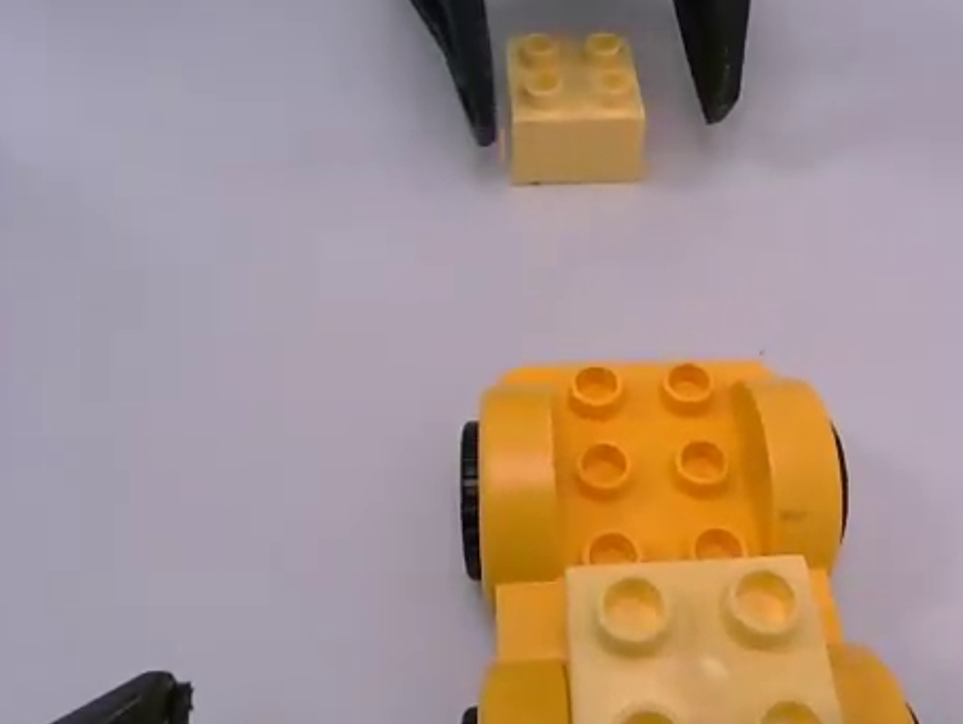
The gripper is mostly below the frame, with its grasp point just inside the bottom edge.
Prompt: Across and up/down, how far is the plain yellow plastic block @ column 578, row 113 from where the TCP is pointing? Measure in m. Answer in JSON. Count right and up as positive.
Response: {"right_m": -0.005, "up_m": 0.050}

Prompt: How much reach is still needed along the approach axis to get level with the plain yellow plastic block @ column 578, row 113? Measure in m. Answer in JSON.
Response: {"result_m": 0.137}

